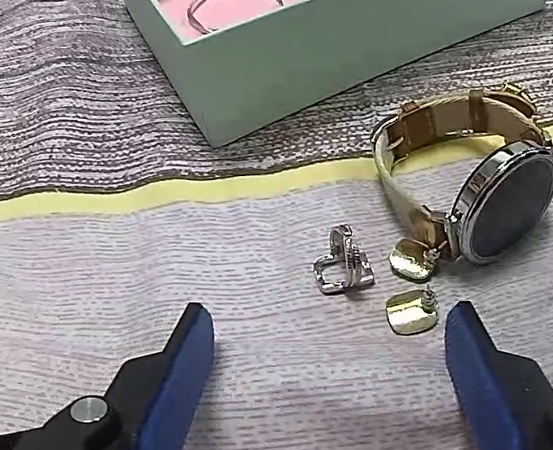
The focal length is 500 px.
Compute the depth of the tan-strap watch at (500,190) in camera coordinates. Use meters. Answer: 0.125 m, roughly.
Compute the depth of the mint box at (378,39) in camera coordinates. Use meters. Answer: 0.190 m, roughly.
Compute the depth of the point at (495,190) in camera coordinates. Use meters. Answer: 0.125 m, roughly.
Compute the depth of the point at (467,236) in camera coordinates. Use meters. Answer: 0.132 m, roughly.
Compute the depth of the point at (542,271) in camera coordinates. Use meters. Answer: 0.138 m, roughly.
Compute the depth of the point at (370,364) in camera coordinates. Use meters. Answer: 0.125 m, roughly.
